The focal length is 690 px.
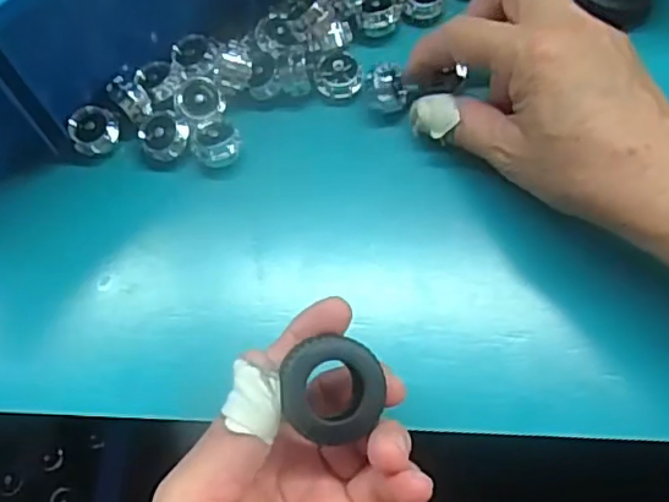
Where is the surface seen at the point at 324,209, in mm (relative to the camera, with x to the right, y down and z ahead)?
(-5, -20, 341)

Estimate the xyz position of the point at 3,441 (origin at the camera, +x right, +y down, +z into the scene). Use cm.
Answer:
(-24.5, 14.1, 50.3)

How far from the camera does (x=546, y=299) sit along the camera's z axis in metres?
0.317

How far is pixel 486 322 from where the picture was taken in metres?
0.316

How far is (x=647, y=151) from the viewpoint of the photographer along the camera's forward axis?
272 mm

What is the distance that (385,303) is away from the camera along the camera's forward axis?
323mm

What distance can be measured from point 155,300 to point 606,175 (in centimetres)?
20.5

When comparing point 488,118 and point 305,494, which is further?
point 488,118

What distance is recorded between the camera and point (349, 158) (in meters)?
0.351

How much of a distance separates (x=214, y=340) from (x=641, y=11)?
0.290 meters

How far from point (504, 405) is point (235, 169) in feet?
0.559

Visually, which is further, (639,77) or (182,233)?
(182,233)

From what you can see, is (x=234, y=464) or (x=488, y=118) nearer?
(x=234, y=464)

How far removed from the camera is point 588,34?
0.942 feet

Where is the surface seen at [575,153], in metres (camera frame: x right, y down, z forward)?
(0.096, -0.039, 0.278)

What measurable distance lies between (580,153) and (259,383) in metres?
0.156

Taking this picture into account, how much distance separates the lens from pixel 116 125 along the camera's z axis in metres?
0.346

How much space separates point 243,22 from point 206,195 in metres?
0.098

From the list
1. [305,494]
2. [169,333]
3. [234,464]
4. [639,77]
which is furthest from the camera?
[169,333]

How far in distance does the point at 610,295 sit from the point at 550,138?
8.3cm

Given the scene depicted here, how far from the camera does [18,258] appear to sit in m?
0.336

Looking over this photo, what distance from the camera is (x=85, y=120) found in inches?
13.35

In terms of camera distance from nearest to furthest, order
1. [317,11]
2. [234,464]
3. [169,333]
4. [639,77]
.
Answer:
[234,464] < [639,77] < [169,333] < [317,11]
